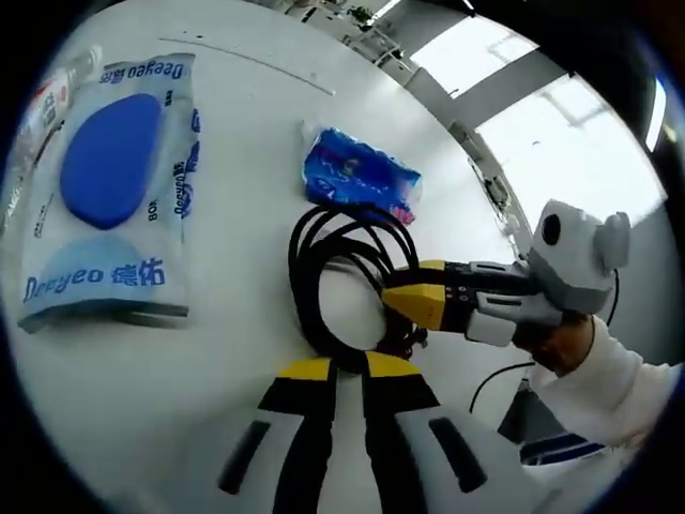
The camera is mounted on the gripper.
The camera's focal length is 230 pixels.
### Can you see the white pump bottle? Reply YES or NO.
NO.

